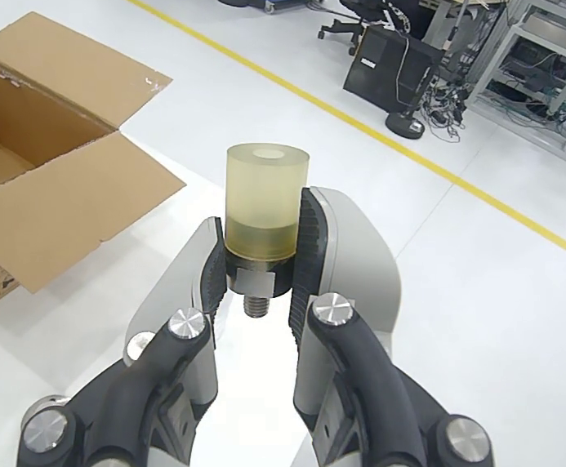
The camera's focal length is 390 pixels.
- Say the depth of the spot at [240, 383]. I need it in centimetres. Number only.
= 48.6
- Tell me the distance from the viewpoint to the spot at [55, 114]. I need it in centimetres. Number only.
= 54.7
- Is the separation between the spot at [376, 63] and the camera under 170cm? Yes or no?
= No
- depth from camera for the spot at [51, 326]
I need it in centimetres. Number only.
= 46.5
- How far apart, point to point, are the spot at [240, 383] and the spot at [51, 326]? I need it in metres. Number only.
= 0.235
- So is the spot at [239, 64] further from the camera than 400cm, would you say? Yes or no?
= No
